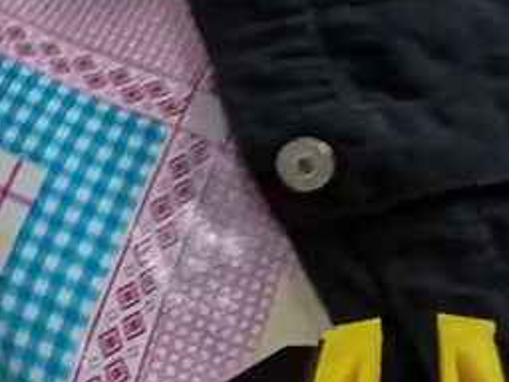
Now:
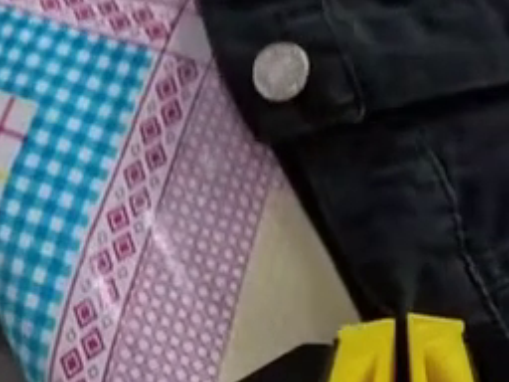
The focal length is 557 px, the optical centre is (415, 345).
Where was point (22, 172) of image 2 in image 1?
[29, 239]
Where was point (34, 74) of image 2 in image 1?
[43, 138]
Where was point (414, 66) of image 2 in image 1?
[427, 163]
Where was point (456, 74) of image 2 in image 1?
[465, 173]
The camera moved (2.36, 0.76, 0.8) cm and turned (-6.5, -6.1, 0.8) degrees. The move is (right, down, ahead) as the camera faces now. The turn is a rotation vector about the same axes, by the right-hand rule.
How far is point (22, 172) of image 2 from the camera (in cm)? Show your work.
Same point in image 1: (29, 239)
Lens distortion: too large to triangulate
Estimated depth: about 16.6 cm
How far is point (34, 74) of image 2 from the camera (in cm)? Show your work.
Same point in image 1: (43, 138)
Lens distortion: too large to triangulate
Estimated depth: about 16.7 cm
